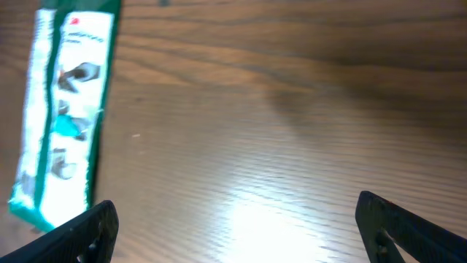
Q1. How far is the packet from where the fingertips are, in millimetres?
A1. 261 mm

